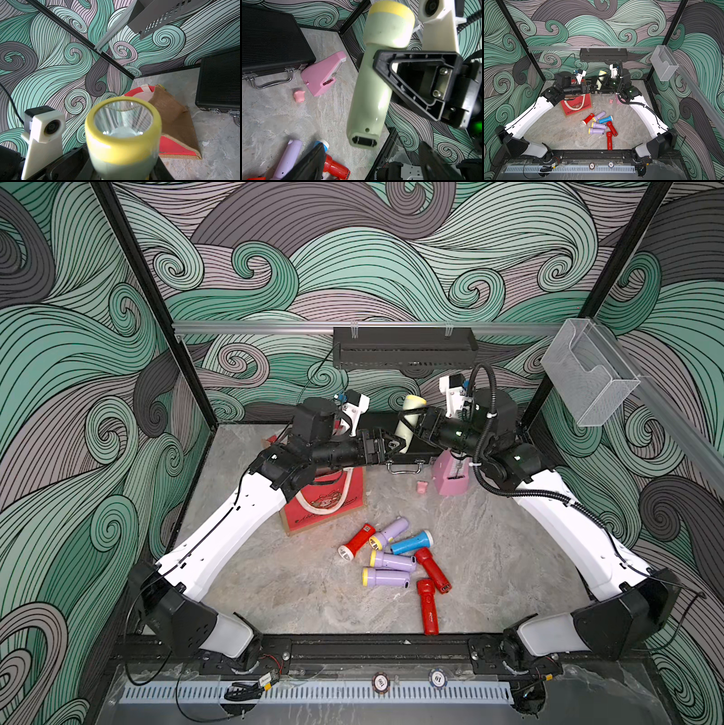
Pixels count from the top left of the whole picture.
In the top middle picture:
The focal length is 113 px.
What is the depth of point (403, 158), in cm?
72.7
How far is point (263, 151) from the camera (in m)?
0.301
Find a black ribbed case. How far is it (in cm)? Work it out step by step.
Location: (256, 45)
Edge pixels: (264, 8), (264, 88)
Size in the image = 88 - 8 = 80 px
Actual size: about 25.4 cm
Depth = focal length * actual size / size in the image = 113 * 25.4 / 80 = 35.9 cm
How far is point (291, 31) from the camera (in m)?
0.427
